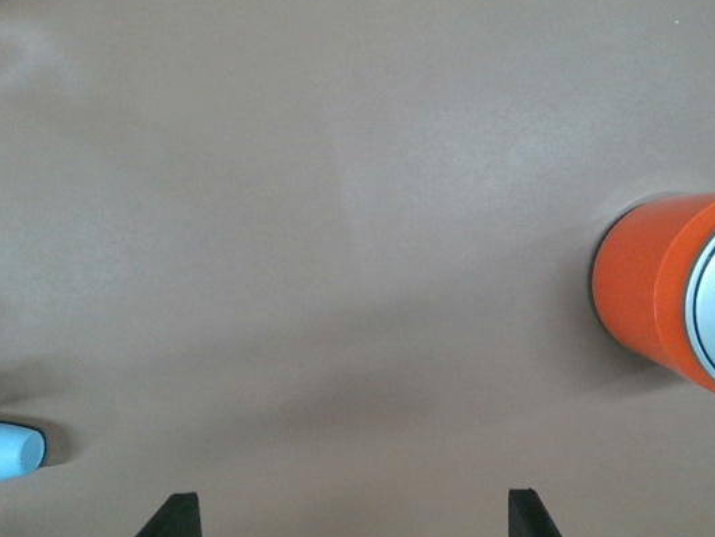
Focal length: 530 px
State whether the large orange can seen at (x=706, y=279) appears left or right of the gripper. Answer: Right!
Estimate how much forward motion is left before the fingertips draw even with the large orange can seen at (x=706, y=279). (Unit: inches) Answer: Roughly 9.3in.
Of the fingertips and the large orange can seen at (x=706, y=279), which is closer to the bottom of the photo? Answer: The fingertips.
